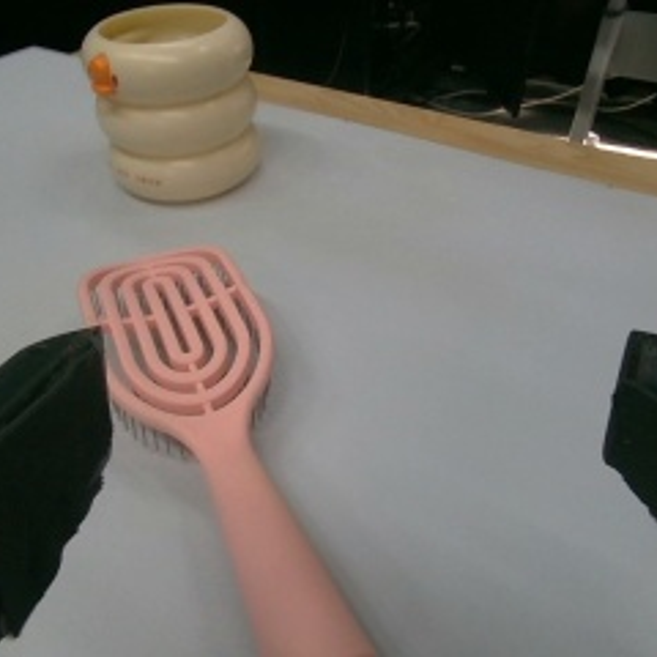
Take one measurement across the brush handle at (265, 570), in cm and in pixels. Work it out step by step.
Physical span ≈ 2.5 cm
Edges: (240, 586), (311, 544)
Span in pixels = √((311 − 240)² + (586 − 544)²) = 82 px
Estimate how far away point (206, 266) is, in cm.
28.3
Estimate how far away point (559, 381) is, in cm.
26.3
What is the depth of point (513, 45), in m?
1.650
